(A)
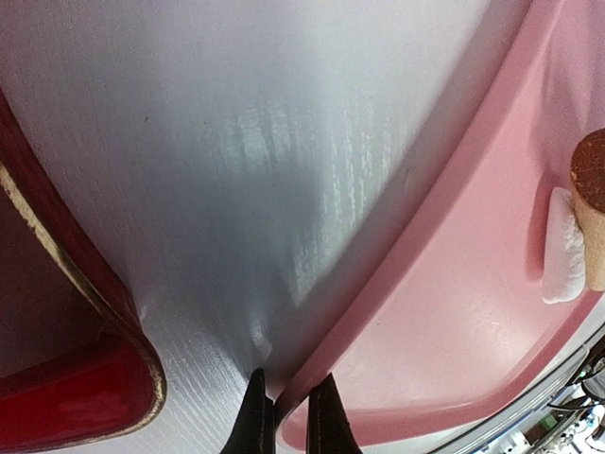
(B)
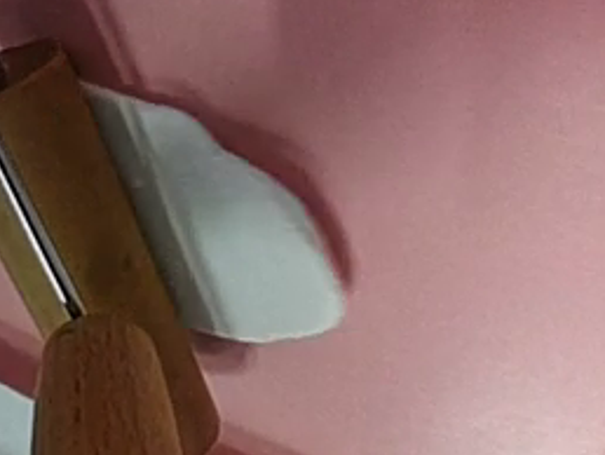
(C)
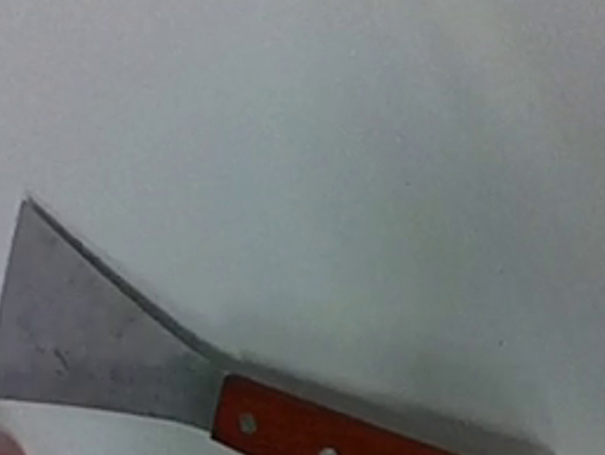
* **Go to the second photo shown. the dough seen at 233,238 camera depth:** 16.9 centimetres
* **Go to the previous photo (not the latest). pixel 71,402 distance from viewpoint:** 12.6 centimetres
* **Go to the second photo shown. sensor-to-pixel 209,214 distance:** 16.8 centimetres
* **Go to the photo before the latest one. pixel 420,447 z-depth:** 19.7 centimetres
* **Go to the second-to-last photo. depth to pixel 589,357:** 15.3 centimetres
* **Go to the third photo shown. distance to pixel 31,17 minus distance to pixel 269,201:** 7.5 centimetres
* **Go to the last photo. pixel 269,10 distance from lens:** 28.3 centimetres
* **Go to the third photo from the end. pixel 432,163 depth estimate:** 7.6 centimetres
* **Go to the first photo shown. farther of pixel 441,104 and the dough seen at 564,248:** the dough seen at 564,248
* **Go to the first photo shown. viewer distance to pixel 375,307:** 8.6 centimetres
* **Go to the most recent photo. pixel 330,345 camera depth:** 25.2 centimetres
